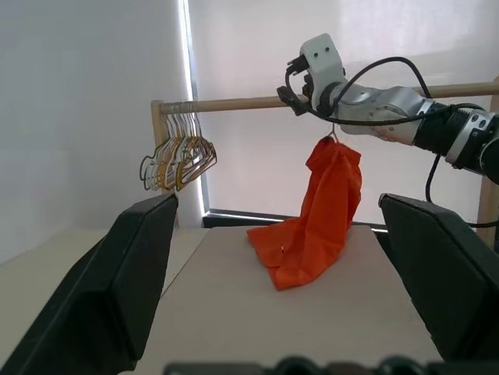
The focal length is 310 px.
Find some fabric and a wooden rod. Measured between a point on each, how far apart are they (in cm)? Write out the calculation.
Fabric: pixel (297, 249), depth: about 60.1 cm
Wooden rod: pixel (487, 87), depth: about 58.3 cm
Difference across the image: about 47.9 cm
Depth difference = 60.1 - 58.3 = 1.8 cm
Total distance = sqrt(difference across the image^2 + depth difference^2) = sqrt(47.9^2 + 1.8^2) = 47.9 cm
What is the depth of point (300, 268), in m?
0.55
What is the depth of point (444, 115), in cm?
34.4
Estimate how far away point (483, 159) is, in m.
0.32
